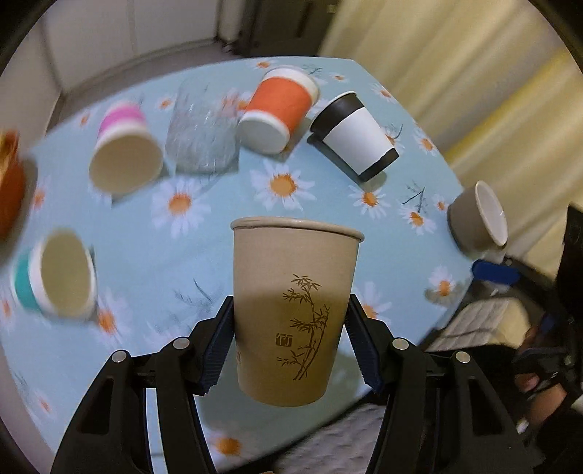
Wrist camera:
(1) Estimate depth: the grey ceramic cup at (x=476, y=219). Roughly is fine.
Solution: 224 mm.
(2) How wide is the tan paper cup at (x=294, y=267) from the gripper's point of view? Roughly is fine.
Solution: 51 mm.
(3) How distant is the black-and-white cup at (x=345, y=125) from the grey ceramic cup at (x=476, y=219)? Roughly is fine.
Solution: 212 mm.
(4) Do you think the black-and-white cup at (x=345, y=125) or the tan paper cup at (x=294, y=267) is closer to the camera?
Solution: The tan paper cup.
